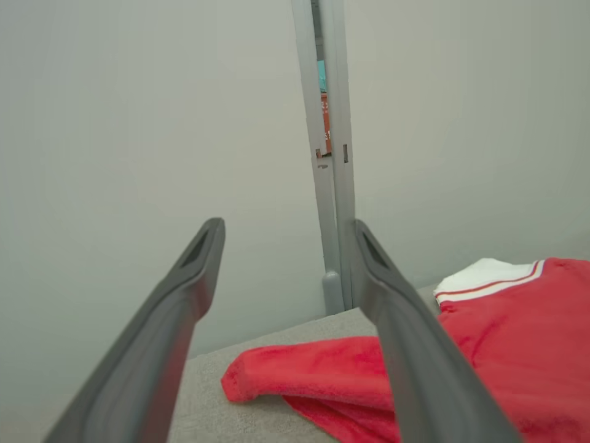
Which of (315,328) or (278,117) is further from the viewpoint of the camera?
(278,117)

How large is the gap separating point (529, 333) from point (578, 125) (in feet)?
2.084

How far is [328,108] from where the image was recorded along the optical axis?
1.727ft

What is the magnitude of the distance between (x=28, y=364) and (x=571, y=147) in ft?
4.072

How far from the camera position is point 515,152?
2.131 feet

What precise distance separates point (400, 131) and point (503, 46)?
0.248 meters

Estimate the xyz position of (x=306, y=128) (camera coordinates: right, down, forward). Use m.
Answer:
(0.021, -0.164, 0.527)

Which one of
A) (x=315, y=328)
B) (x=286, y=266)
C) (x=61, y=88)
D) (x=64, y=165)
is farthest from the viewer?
(x=286, y=266)

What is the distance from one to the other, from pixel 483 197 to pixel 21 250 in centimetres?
90.5

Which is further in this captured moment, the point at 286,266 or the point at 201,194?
the point at 286,266

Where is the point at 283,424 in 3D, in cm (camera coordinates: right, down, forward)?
(-0.9, 15.9, 23.6)

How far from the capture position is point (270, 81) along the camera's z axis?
19.12 inches

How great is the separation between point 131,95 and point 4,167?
232mm

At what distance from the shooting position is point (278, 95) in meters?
0.496

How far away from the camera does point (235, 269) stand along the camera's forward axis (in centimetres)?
59.0

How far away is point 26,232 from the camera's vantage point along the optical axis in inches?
18.52

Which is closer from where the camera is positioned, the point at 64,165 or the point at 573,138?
the point at 64,165

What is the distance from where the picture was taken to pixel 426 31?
0.517 metres

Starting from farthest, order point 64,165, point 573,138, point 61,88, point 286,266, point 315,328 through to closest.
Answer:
point 573,138
point 286,266
point 64,165
point 61,88
point 315,328

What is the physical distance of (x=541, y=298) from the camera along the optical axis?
328mm

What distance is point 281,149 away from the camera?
52.8 centimetres

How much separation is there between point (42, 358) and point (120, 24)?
2.080ft

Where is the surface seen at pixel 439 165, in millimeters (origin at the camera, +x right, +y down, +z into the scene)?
(289, -112, 616)
